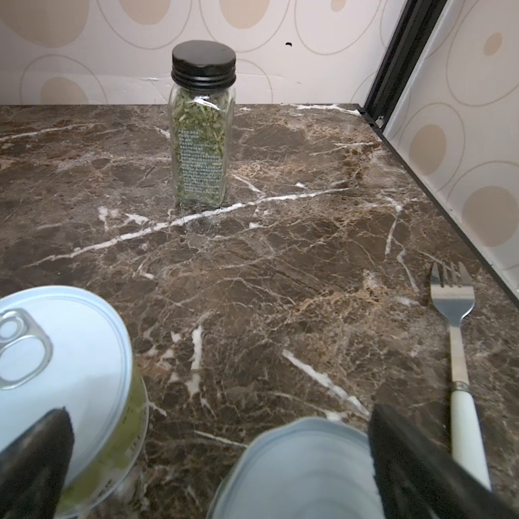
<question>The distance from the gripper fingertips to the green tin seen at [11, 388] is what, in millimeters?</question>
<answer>76 millimeters</answer>
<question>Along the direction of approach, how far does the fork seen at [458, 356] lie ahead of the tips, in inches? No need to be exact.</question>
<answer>3 inches</answer>
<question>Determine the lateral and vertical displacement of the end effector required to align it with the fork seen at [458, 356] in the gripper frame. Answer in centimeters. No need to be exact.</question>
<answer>15 centimeters right; 5 centimeters down</answer>
